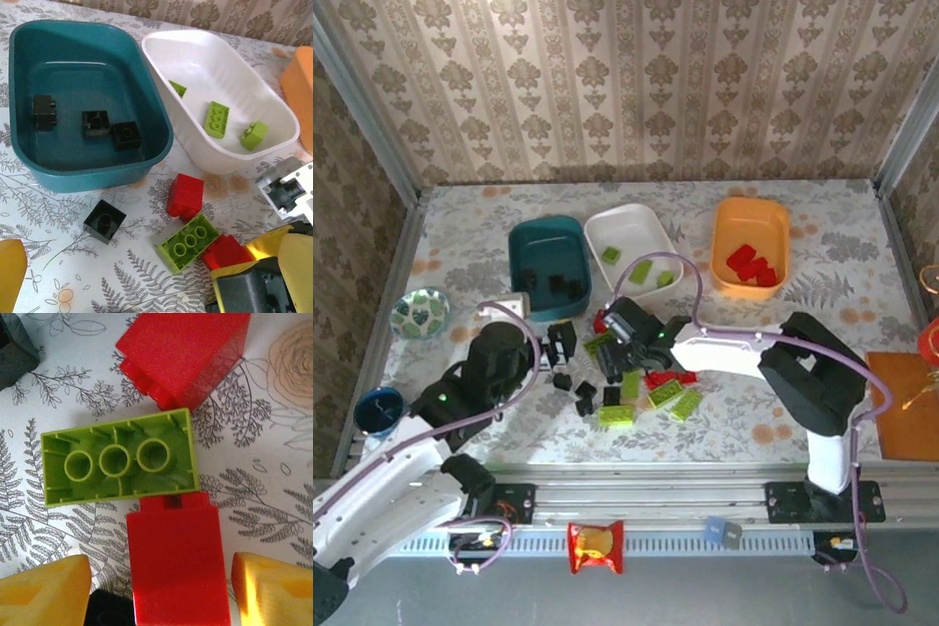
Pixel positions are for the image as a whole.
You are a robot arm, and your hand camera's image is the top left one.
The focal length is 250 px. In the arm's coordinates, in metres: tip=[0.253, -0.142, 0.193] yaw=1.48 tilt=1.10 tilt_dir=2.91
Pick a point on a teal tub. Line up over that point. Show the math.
Teal tub: pixel (86, 173)
Spot straight below the gripper: (101, 304)
Error right in the picture ≈ -0.030 m
Error up in the picture ≈ 0.096 m
Picture right, in the arm's axes = (cos(yaw), sin(yaw)) = (cos(1.48), sin(1.48)) = (0.091, 0.996)
Picture up, in the arm's axes = (-sin(yaw), cos(yaw)) = (-0.996, 0.091)
Move = error right × picture right + error up × picture up = -0.030 × (0.091, 0.996) + 0.096 × (-0.996, 0.091) = (-0.098, -0.021) m
Target = tip + move = (0.253, -0.142) + (-0.098, -0.021) = (0.155, -0.163) m
Length of the move = √((-0.098)² + (-0.021)²) = 0.100 m
Lined up before the move (within 0.02 m)? 0.100 ≥ 0.02, so no
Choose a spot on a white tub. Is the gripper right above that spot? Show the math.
White tub: pixel (197, 52)
Spot straight below the gripper: (101, 304)
Error right in the picture ≈ 0.126 m
Error up in the picture ≈ 0.385 m
Picture right, in the arm's axes = (cos(yaw), sin(yaw)) = (cos(1.48), sin(1.48)) = (0.091, 0.996)
Picture up, in the arm's axes = (-sin(yaw), cos(yaw)) = (-0.996, 0.091)
Move = error right × picture right + error up × picture up = 0.126 × (0.091, 0.996) + 0.385 × (-0.996, 0.091) = (-0.372, 0.161) m
Target = tip + move = (0.253, -0.142) + (-0.372, 0.161) = (-0.119, 0.019) m
Length of the move = √((-0.372)² + 0.161²) = 0.405 m
Lined up (within 0.02 m)? 0.405 ≥ 0.02, so no
